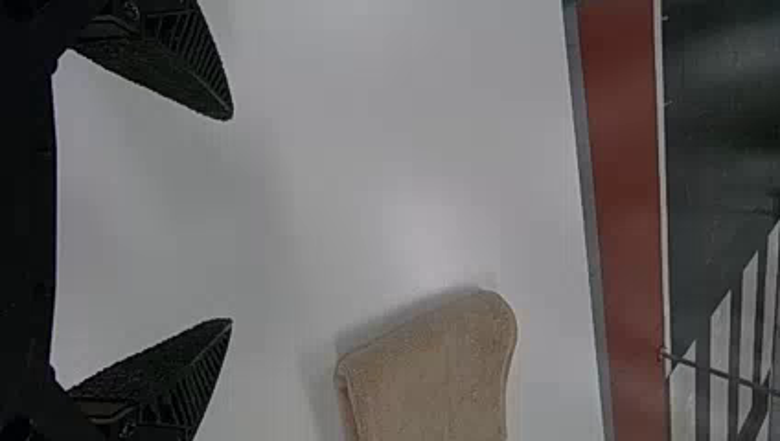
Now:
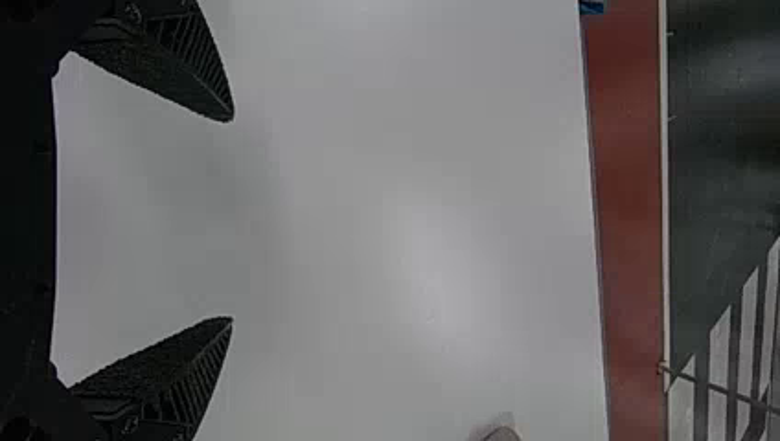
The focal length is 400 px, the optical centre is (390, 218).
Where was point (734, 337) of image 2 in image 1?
[735, 321]
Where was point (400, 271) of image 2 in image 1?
[380, 244]
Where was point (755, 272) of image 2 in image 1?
[755, 257]
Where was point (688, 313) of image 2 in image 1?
[689, 298]
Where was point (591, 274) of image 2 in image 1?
[579, 251]
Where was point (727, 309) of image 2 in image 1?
[728, 294]
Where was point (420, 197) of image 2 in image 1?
[398, 170]
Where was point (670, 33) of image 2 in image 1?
[665, 18]
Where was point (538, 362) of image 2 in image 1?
[526, 339]
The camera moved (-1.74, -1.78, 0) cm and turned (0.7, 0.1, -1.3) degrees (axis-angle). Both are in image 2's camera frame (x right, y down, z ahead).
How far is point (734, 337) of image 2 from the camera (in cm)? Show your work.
Same point in image 1: (735, 321)
Lens distortion: small
Without the rotation = (735, 321) rotated by (-0.7, -0.1, 1.3) degrees = (732, 334)
Shift in y = 334 - 337 = -3 px, too small to triangulate
Estimated depth ≈ 397.0 cm
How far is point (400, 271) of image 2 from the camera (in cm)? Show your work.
Same point in image 1: (380, 244)
Lens distortion: small
Without the rotation = (380, 244) rotated by (-0.7, -0.1, 1.3) degrees = (379, 249)
Shift in y = 249 - 271 = -22 px
Pixels from centre = 249 - 218 = 31 px
Depth = (focal length × move down - pixels from centre × move ahead) / shift = (400 × (-1.78) - 31 × 0) / (-22) = (-712 - 0) / (-22) = -712 / (-22) = 32.4 cm
